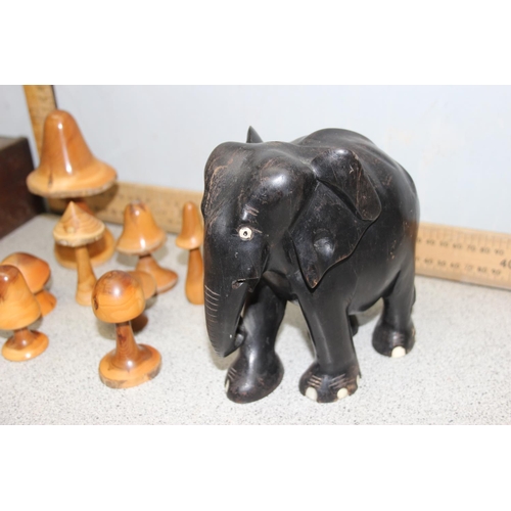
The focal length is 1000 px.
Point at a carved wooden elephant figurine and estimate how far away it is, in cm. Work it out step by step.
Pixel: (307, 254)
Endpoints: (303, 393), (321, 130)
Span in the image = √((321 − 303)² + (393 − 130)²) = 264 px
True span ≈ 16.1 cm
Distance = focal length × true span ÷ span in the image = 1000 × 16.1 ÷ 264 = 61.0 cm
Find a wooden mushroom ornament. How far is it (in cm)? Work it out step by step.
Pixel: (72, 178)
Endpoints: (53, 110), (94, 264)
Span in the image = √((94 − 53)² + (264 − 110)²) = 159 px
True span ≈ 12.3 cm
Distance = focal length × true span ÷ span in the image = 1000 × 12.3 ÷ 159 = 77.4 cm
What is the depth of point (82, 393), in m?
0.69
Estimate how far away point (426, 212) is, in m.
0.81
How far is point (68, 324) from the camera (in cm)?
76.7
